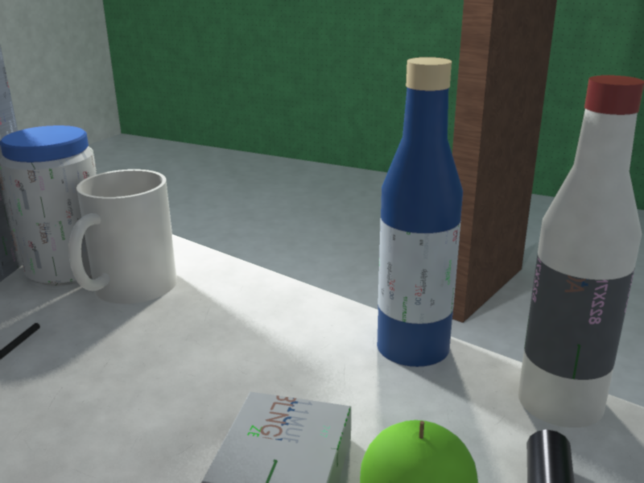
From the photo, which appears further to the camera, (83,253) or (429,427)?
(83,253)

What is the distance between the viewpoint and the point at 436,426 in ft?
1.22

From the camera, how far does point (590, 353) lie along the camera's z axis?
16.88 inches

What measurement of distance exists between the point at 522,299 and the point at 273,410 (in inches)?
86.95

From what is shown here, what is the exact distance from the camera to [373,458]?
0.36m

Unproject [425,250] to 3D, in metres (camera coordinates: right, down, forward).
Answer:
(0.075, 0.007, 0.478)

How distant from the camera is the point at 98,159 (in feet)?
13.60

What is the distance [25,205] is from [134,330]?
0.16 m

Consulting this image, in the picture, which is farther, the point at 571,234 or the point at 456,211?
the point at 456,211

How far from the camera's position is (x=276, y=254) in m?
2.87

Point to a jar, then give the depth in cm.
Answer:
(47, 196), 60.5 cm

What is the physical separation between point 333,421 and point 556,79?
3190 millimetres

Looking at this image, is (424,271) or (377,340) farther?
(377,340)

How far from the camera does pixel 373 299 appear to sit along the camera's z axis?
8.219ft

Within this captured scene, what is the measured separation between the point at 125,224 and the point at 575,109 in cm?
310.3

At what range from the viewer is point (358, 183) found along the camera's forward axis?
3690 mm

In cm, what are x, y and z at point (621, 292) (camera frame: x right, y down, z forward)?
(18.8, 3.2, 41.4)

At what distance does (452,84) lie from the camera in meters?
3.50
